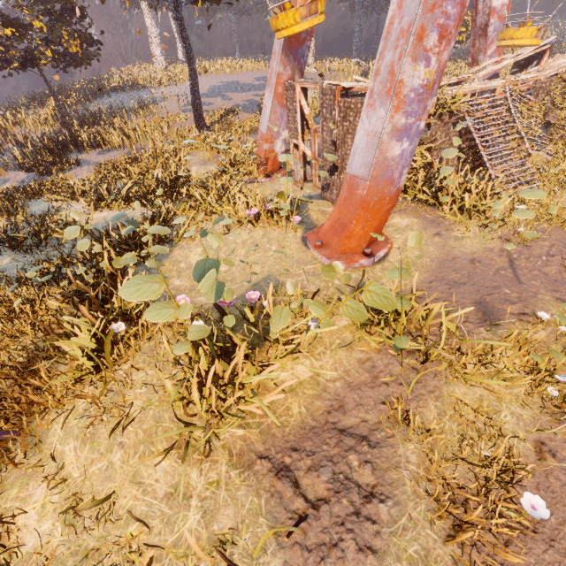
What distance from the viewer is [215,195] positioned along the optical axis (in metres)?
11.7

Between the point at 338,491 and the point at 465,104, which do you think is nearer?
the point at 338,491

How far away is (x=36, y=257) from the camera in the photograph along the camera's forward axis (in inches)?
396

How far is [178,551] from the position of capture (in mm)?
3668

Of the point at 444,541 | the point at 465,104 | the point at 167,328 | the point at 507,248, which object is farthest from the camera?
the point at 465,104

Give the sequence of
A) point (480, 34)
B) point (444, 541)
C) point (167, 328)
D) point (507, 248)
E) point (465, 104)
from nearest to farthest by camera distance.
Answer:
point (444, 541), point (167, 328), point (507, 248), point (465, 104), point (480, 34)

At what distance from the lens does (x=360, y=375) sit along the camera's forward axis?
218 inches

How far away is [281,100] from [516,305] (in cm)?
1216

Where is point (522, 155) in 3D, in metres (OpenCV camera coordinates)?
(8.58, -4.58, 10.15)

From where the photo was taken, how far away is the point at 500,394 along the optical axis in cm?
438

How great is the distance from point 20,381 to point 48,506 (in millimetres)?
2619

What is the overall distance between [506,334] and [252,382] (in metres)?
4.89

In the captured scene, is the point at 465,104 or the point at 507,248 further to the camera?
the point at 465,104

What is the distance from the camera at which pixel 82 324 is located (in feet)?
17.6

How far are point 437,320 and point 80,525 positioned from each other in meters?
6.46

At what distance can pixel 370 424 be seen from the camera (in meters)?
4.80

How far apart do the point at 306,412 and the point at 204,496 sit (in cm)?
205

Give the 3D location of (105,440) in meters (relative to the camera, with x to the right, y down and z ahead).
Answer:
(-2.88, 2.56, 4.59)

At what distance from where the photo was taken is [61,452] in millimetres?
4676

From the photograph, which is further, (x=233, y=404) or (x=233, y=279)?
(x=233, y=279)

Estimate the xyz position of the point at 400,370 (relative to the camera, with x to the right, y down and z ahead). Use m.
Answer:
(2.19, 1.63, 5.30)

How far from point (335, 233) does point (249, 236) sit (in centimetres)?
300

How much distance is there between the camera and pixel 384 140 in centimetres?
709
